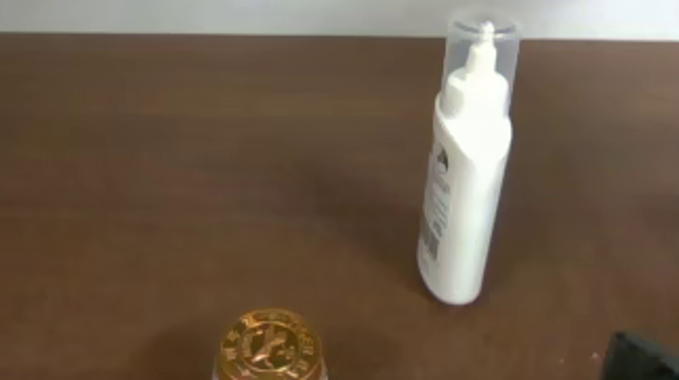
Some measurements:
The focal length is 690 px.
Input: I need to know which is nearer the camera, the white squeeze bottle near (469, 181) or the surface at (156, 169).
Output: The white squeeze bottle near (469, 181)
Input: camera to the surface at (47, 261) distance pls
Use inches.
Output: Roughly 14.3 inches
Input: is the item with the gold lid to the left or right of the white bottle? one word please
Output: left
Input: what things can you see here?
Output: there's a white pump bottle with a clear cap, something with a round gold lid, and part of a dark object at the lower right edge.
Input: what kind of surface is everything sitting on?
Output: it's a dark brown surface that looks like a wooden tabletop.
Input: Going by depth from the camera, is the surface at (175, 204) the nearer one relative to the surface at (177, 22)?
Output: Yes
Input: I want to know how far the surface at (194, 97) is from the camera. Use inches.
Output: Roughly 20.6 inches
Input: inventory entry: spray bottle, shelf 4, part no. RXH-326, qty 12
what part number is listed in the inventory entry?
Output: the part number listed is RXH-326.
